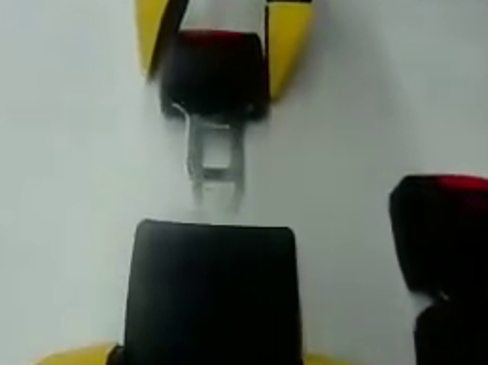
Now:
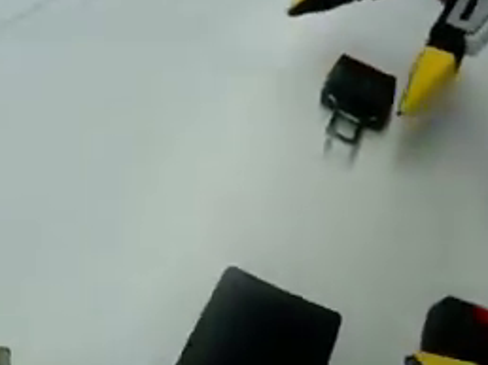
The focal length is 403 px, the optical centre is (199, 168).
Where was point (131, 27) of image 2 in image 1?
out of view
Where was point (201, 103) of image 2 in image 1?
[63, 72]
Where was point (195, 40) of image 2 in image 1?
[43, 13]
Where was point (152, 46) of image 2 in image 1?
[0, 36]
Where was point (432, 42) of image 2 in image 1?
moved
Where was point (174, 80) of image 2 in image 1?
[30, 60]
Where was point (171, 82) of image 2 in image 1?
[27, 64]
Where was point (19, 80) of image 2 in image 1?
out of view
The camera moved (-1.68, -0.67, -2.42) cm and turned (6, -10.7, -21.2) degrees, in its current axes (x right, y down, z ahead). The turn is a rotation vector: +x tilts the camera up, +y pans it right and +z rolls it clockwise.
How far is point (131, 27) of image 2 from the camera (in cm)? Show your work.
In image 1: out of view, so can't triangulate
Estimated depth ≈ 31.4 cm
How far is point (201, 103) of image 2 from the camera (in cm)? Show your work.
In image 1: (63, 72)
Lens distortion: too large to triangulate
Estimated depth ≈ 25.5 cm
